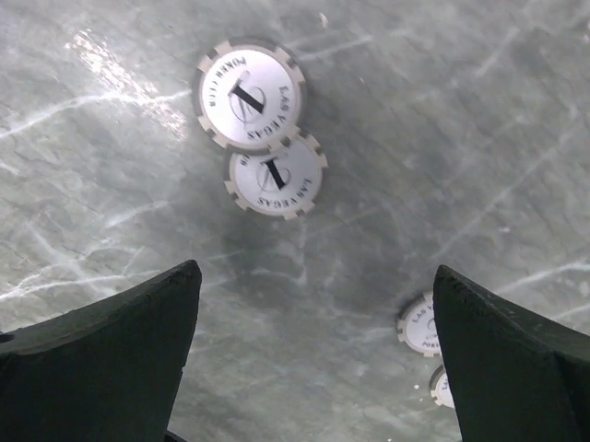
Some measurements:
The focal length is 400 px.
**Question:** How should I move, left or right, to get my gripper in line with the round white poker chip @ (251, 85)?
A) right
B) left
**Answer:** B) left

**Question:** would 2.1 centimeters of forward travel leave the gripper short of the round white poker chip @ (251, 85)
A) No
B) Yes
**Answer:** B) Yes

